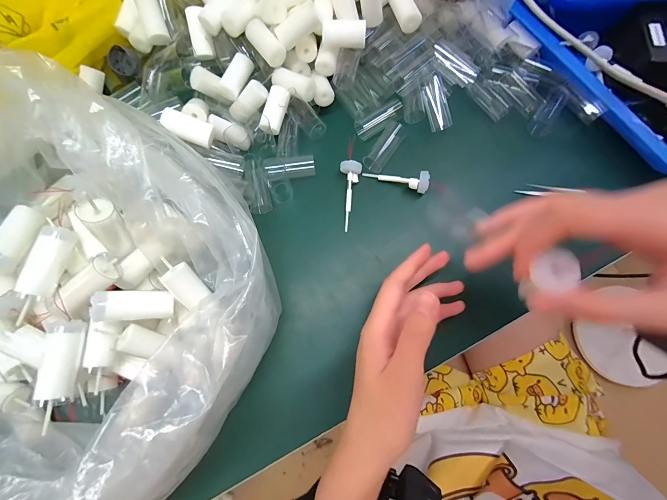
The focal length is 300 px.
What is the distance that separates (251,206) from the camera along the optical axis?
28.7 cm

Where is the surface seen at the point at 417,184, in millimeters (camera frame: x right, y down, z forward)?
(80, -62, 290)

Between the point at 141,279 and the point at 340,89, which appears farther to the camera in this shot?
the point at 340,89

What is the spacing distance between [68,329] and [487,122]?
0.401m

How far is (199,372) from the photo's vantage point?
0.572 ft

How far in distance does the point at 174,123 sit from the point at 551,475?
1.573 feet

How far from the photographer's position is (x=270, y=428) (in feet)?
0.896

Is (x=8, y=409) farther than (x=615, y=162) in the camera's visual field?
No

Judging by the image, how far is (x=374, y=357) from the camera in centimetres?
19.8

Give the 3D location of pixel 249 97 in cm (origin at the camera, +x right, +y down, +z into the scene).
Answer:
(-7.8, -14.2, 28.4)

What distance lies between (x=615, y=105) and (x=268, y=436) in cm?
44.4

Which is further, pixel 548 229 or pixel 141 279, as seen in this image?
pixel 141 279

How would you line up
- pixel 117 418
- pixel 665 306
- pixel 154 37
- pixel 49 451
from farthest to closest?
pixel 154 37
pixel 49 451
pixel 117 418
pixel 665 306

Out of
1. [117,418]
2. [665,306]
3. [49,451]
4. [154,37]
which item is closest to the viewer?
[665,306]

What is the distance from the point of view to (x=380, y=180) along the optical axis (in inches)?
11.84

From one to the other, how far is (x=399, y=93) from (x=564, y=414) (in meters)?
0.429

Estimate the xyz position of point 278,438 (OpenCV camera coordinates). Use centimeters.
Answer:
(-5.0, 17.2, 27.9)

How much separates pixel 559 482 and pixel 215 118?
18.32 inches

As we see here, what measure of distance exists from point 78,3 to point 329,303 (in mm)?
378

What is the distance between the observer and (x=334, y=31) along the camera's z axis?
28.1 cm

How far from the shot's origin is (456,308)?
0.789 ft

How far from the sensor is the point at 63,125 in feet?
0.595

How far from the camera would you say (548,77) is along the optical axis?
0.316m
